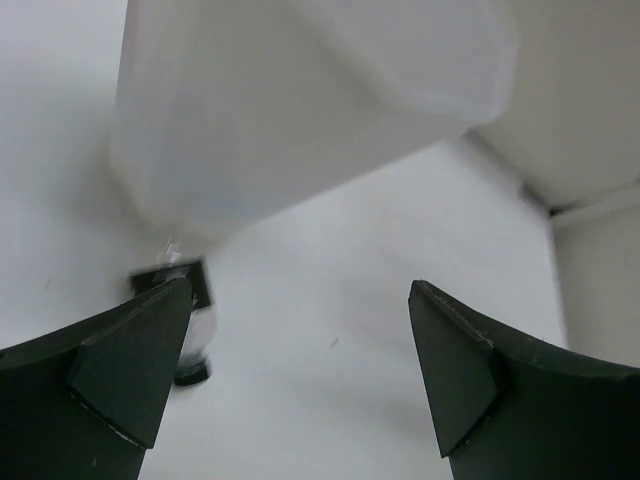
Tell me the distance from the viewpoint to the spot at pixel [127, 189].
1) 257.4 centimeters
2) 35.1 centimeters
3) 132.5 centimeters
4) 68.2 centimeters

2

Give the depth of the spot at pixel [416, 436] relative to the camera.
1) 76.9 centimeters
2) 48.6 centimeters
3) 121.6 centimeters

2

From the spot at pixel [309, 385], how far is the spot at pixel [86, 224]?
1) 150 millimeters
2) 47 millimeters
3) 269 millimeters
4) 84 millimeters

3

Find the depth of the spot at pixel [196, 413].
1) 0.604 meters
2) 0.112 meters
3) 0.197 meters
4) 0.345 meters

4

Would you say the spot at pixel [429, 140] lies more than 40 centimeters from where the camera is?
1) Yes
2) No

2

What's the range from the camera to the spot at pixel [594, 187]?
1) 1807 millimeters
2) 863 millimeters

2

